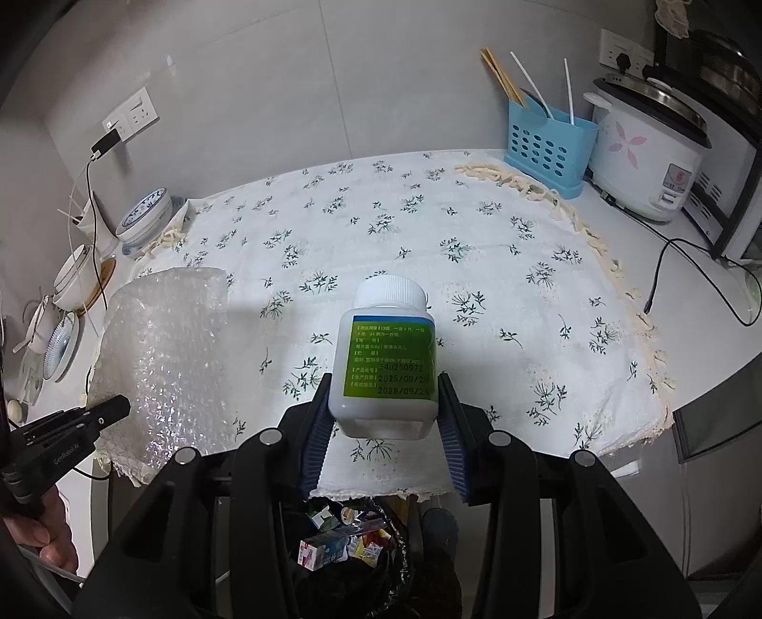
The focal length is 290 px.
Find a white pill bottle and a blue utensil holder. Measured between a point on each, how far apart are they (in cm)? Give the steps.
White pill bottle: at (382, 394), depth: about 9.3 cm
Blue utensil holder: at (551, 151), depth: about 36.6 cm
Gap in the image plane: about 38.4 cm
Depth gap = 36.6 - 9.3 = 27.3 cm
Distance = sqrt(gap in the image plane^2 + depth gap^2) = sqrt(38.4^2 + 27.3^2) = 47.1 cm
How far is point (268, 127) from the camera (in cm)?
45.0
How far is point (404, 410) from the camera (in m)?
0.092
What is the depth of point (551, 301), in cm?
29.1
